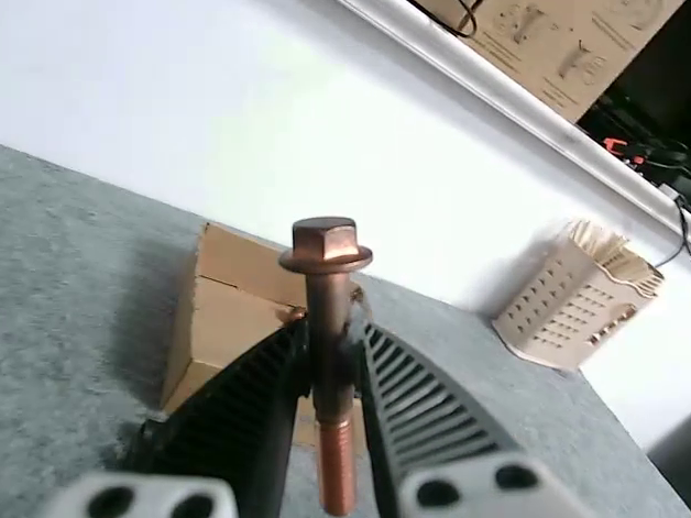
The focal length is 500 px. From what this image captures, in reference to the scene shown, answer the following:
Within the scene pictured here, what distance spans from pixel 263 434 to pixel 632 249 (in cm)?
78.8

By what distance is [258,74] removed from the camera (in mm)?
448

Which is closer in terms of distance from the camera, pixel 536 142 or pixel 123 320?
pixel 123 320

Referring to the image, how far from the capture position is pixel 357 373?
116mm

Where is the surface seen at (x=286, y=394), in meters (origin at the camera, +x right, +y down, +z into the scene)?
(-0.012, 0.028, 0.103)

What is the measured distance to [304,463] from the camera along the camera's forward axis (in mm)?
330

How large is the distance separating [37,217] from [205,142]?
15.8 cm

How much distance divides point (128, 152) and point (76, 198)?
6.6 centimetres

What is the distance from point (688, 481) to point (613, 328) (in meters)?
0.736

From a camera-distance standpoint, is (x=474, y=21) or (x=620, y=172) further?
(x=620, y=172)

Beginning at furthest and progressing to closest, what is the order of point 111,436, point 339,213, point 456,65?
point 339,213 → point 456,65 → point 111,436

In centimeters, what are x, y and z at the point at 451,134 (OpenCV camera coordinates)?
(11.6, -13.6, 54.3)

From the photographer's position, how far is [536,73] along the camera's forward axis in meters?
0.552

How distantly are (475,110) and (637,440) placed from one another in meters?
0.937

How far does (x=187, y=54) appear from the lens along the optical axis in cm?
42.2

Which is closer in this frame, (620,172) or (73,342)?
(73,342)

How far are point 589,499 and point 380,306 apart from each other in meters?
0.284

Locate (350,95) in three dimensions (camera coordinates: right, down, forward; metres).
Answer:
(0.005, -0.160, 0.484)

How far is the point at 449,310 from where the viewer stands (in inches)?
26.95

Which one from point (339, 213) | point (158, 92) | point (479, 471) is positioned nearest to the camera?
point (479, 471)

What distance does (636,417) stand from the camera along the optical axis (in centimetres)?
103.3

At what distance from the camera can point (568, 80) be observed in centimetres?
56.7

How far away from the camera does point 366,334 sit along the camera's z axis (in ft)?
0.389
